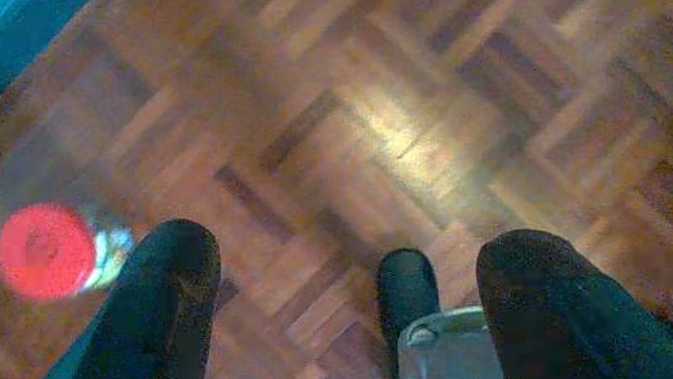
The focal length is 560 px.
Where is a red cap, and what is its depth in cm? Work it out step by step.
Position in the image: (46, 254)
Opposite edges: (46, 204), (46, 299)
Apparent size = 299 − 204 = 95 px
True size ≈ 9.6 cm
Depth = focal length × true size ÷ apparent size = 560 × 9.6 ÷ 95 = 56.6 cm
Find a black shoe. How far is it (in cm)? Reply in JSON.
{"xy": [409, 298], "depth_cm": 60.5}
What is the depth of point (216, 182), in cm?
66.4
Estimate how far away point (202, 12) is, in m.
0.66
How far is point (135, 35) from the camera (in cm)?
66.5
